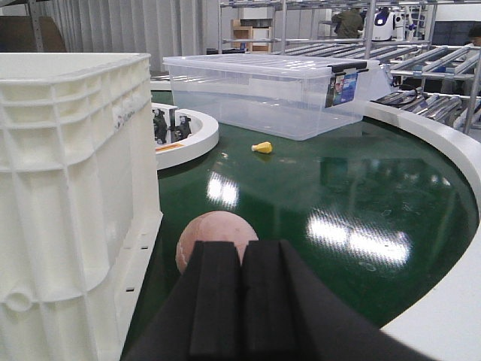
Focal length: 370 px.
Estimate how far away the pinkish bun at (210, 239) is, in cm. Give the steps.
Real size ≈ 7.6 cm
Edges: (176, 245), (255, 232)
Apparent size = √((255 - 176)² + (245 - 232)²) = 80 px
Depth = focal length · real size / apparent size = 370 · 7.6 / 80 = 35.1 cm
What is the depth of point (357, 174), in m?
0.691
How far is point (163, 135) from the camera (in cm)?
119.6
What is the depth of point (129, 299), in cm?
35.5
